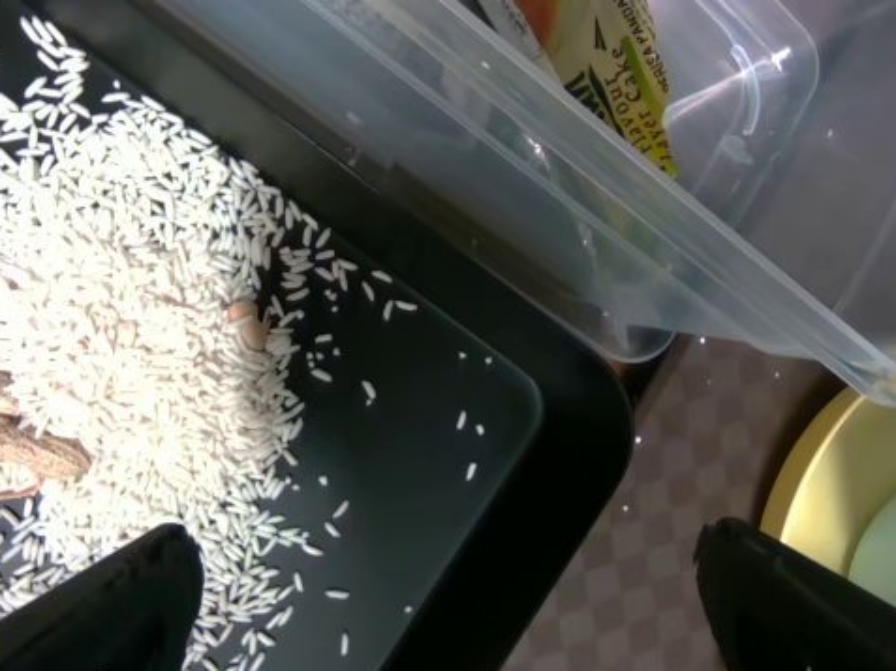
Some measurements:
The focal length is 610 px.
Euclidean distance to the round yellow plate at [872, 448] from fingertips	0.22 meters.
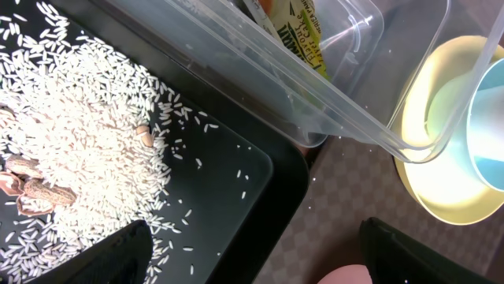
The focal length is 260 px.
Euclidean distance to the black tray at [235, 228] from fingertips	0.11 meters.
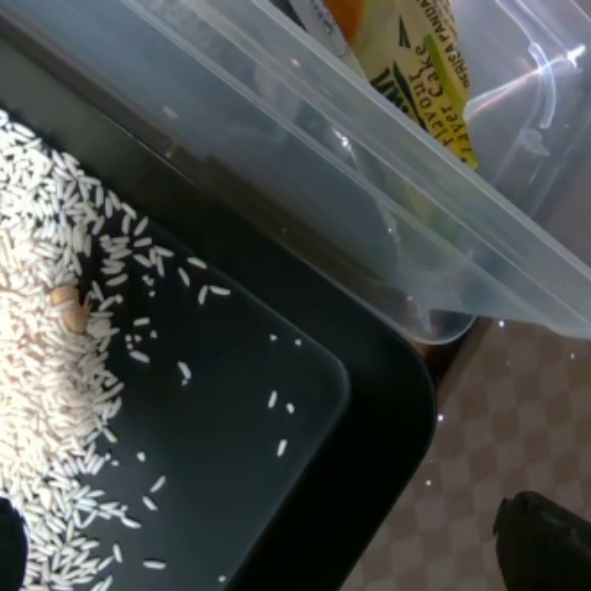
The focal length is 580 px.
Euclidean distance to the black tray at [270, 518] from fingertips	0.11 meters.
